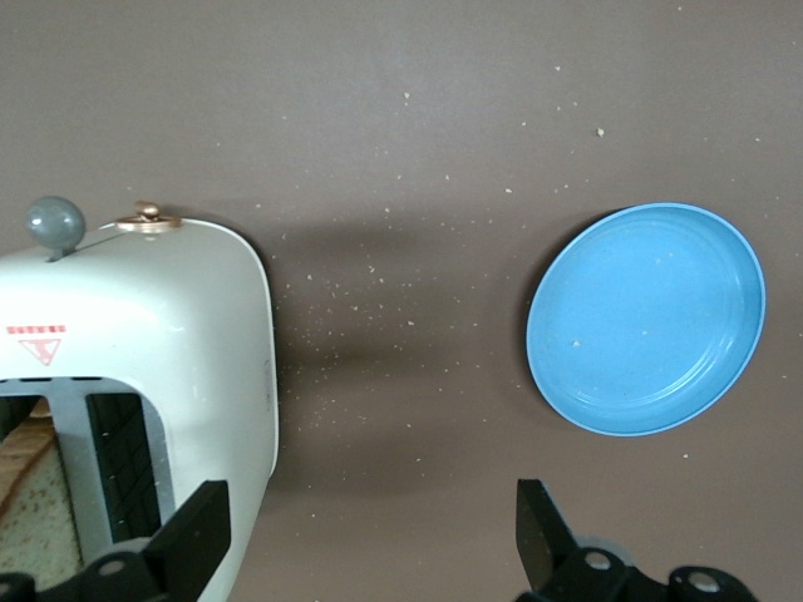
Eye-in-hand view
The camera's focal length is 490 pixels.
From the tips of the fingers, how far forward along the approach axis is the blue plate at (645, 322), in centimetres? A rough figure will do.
Around 24 cm

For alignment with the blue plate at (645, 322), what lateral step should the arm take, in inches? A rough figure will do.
8 in right

